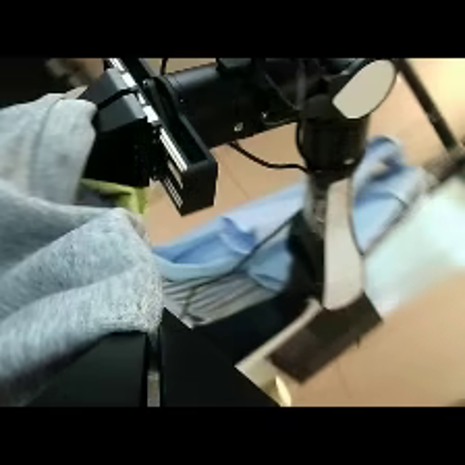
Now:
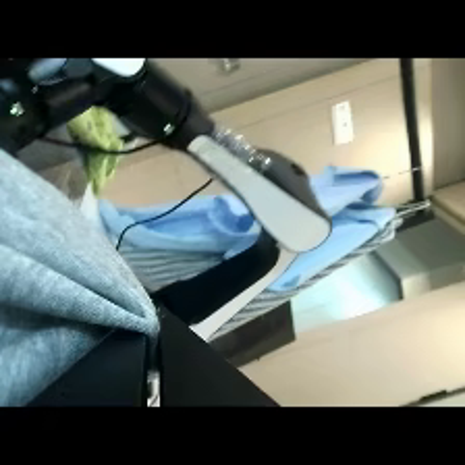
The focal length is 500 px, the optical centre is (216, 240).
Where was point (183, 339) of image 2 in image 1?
on the gripper
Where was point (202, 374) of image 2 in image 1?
on the gripper
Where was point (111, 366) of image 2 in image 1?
on the gripper
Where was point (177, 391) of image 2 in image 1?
on the gripper
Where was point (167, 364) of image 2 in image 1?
on the gripper
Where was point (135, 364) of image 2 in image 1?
on the gripper
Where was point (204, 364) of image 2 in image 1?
on the gripper
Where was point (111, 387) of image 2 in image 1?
on the gripper
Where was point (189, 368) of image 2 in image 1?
on the gripper
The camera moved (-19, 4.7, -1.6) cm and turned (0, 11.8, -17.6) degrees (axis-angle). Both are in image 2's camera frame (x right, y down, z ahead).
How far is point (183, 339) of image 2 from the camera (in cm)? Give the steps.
Match in image 1: it moves with the camera, so can't triangulate
Estimated depth ≈ 13.2 cm
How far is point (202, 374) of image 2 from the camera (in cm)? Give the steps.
Match in image 1: it moves with the camera, so can't triangulate
Estimated depth ≈ 11.1 cm
